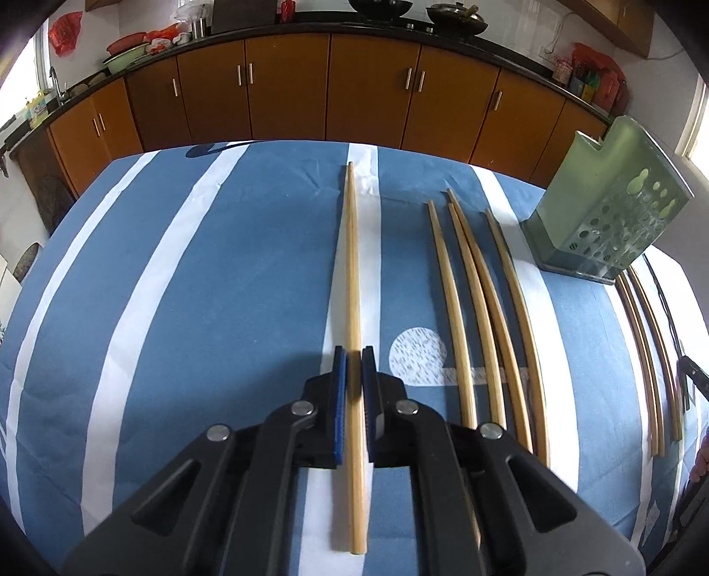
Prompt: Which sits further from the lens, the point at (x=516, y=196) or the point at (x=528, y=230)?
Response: point at (x=516, y=196)

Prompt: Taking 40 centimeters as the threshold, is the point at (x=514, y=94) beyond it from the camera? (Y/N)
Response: Y

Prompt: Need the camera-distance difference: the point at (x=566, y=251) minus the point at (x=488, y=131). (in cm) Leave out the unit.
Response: -91.2

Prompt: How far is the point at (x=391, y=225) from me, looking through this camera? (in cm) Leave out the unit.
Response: 18.9

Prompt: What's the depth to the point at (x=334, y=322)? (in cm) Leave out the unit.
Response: 14.2

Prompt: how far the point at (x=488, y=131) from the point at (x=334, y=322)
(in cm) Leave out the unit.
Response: 141.8

